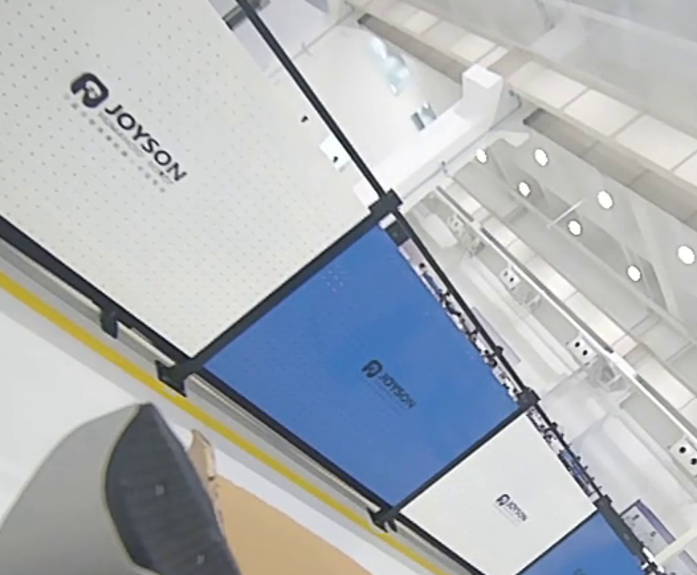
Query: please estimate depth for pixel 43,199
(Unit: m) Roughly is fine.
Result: 2.4 metres
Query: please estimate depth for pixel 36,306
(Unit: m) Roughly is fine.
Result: 2.4 metres
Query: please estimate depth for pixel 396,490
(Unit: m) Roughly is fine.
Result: 3.6 metres
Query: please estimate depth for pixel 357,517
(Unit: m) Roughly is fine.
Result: 3.4 metres
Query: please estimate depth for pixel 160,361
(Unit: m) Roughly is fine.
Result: 2.8 metres
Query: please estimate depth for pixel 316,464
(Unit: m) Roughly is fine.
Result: 3.3 metres
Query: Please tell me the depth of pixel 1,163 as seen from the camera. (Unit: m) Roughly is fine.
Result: 2.3 metres
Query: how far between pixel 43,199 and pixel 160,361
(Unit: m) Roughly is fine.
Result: 0.8 metres
